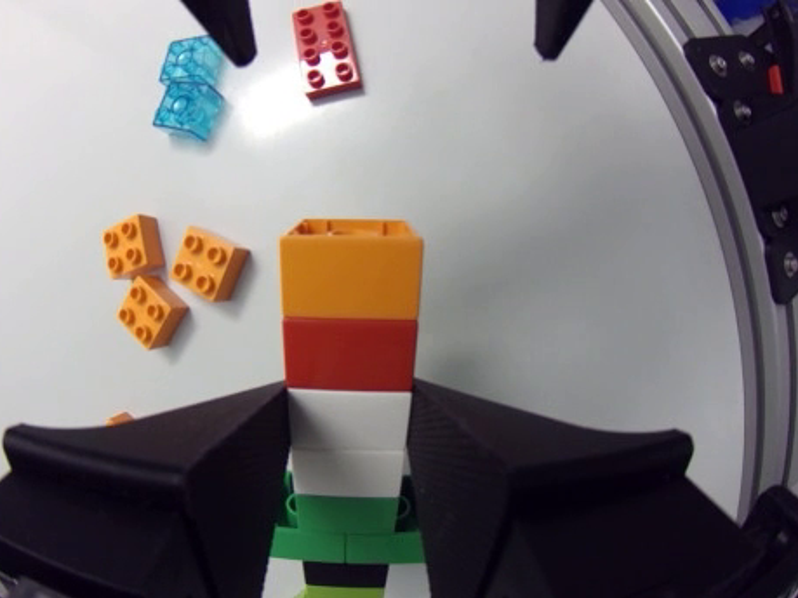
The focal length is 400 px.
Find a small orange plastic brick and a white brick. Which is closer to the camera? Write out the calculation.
Small orange plastic brick: pixel (211, 259), depth ≈ 19.4 cm
White brick: pixel (341, 419), depth ≈ 10.2 cm
Comparison: 10.2 < 19.4
Closer: white brick
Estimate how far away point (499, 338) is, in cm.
18.8
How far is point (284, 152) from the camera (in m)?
0.208
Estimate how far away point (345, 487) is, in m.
0.109
